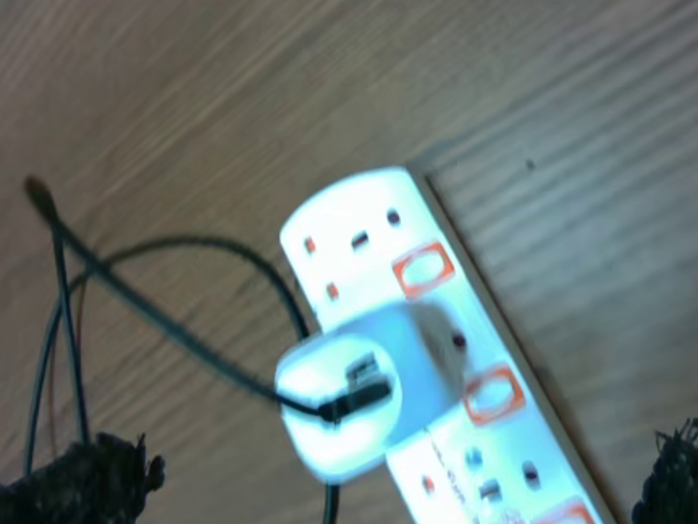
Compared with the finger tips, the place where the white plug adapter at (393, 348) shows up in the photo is higher.
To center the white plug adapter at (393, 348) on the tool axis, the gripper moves 0.3 cm left and 2.3 cm down.
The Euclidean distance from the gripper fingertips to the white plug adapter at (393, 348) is 7.8 cm.
